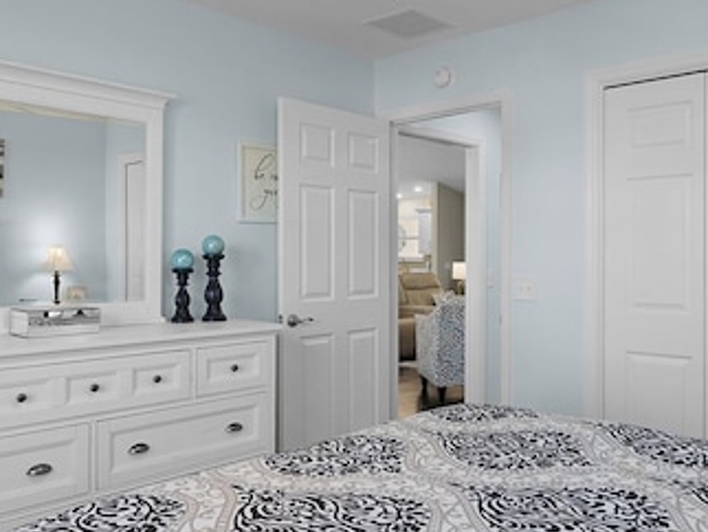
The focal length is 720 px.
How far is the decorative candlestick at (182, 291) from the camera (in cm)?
327.7
